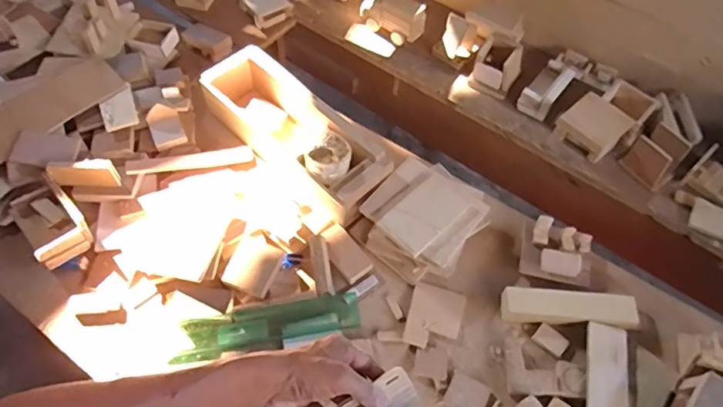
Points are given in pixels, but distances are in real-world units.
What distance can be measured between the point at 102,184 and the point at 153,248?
11.6cm

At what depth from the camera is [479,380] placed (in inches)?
25.85

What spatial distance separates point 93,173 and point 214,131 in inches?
7.44

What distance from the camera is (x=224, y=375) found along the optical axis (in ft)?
1.485

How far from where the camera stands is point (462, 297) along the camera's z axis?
72.9 cm

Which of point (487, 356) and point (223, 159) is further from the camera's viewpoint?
point (223, 159)

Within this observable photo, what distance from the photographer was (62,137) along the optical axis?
798 millimetres

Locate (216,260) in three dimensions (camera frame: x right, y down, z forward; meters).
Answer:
(-0.195, 0.077, 0.720)

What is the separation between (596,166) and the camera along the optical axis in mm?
824

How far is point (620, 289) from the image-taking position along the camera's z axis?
72.9cm

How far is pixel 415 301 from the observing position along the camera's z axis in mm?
720

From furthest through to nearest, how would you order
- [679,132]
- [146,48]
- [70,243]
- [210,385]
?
1. [146,48]
2. [679,132]
3. [70,243]
4. [210,385]

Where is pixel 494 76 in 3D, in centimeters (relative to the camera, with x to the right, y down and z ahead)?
(21.8, -20.8, 88.0)

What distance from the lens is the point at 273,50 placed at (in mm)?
1124

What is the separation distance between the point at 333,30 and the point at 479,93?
29.0cm

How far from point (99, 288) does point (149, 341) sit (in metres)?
0.103

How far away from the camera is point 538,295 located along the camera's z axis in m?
0.705

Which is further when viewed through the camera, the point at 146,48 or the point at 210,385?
the point at 146,48

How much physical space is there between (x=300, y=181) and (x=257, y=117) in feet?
0.416

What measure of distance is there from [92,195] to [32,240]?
3.74 inches

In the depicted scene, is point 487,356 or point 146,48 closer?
point 487,356

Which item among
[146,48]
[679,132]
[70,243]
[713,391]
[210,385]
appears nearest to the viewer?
[210,385]

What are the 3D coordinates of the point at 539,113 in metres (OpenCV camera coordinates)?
(0.285, -0.144, 0.860)
